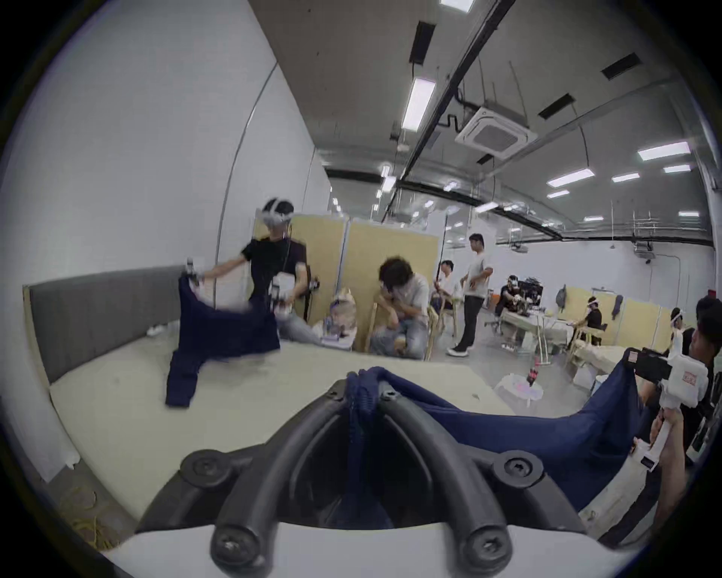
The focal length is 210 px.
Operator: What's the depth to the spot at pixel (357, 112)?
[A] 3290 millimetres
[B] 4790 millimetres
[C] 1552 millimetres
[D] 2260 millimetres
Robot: B
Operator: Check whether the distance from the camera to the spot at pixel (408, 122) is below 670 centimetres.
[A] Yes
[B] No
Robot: A
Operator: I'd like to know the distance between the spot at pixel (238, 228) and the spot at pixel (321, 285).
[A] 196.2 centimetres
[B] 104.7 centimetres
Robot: B
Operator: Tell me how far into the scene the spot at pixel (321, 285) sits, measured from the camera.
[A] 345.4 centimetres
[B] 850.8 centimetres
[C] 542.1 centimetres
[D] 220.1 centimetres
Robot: D
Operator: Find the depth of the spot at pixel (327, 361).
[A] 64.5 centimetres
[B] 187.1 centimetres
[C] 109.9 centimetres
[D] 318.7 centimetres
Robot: C
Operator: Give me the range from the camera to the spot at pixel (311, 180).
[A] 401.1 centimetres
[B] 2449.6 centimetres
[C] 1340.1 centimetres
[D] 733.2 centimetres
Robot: A
